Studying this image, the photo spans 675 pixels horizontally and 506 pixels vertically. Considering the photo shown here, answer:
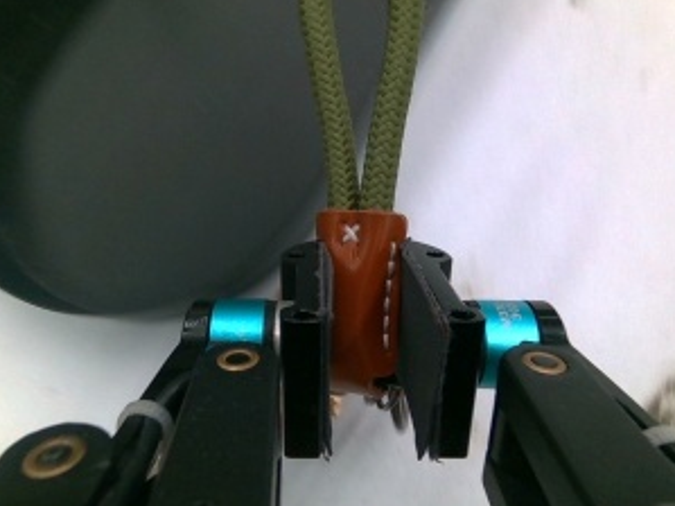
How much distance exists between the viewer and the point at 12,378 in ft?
0.587

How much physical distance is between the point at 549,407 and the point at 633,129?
0.166m

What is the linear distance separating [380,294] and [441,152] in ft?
0.366

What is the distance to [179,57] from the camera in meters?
0.208

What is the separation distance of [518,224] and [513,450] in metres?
0.124

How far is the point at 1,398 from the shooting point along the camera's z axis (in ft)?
0.581

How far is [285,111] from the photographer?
0.198m

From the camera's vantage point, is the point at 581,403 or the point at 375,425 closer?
the point at 581,403

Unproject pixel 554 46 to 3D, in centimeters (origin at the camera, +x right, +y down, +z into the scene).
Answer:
(8.6, -8.3, 20.0)

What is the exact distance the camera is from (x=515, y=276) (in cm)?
17.8

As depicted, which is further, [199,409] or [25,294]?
[25,294]

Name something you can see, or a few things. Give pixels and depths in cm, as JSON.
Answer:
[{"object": "black oval tray", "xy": [118, 159], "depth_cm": 19.7}]

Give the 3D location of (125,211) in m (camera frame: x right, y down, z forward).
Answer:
(-0.085, -0.017, 0.191)

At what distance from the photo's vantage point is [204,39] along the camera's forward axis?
21.0 centimetres

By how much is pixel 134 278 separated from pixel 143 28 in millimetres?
114

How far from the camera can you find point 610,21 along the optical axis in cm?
20.2

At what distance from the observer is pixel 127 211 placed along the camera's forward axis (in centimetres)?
19.1

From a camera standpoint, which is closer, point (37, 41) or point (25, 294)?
point (25, 294)
